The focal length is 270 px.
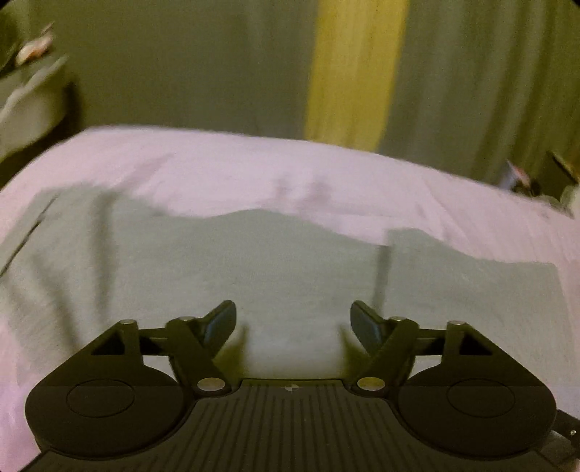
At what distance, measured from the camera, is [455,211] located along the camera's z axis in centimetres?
39.4

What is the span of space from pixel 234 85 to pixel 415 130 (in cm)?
83.7

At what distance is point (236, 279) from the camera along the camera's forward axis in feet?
0.738

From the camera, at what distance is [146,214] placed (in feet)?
0.847

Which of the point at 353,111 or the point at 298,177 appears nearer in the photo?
the point at 298,177

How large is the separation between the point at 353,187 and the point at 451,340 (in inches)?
12.63

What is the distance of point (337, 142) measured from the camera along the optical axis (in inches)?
47.32

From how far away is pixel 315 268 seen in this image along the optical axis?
24.1cm

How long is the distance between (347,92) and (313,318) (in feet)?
3.628

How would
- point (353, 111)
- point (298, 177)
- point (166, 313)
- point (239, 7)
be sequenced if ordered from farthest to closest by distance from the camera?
point (353, 111) > point (239, 7) > point (298, 177) > point (166, 313)

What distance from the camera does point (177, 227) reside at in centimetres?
25.5

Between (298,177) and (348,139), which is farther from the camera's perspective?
(348,139)

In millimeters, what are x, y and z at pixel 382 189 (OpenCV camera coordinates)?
(133, -76, 394)

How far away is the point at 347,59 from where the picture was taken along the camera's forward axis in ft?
3.089

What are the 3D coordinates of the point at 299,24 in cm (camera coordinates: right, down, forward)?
(2.5, -85.8, 84.2)

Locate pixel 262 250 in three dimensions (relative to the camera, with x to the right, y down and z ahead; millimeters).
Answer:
(-28, 9, 248)

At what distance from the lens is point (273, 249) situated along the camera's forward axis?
24.9 cm

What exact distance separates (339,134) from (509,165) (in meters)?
0.947

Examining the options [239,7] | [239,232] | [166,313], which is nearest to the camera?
[166,313]

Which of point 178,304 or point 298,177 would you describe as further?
point 298,177

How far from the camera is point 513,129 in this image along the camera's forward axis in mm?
962

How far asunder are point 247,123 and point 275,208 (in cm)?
97.3

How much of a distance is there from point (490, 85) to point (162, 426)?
1450 mm
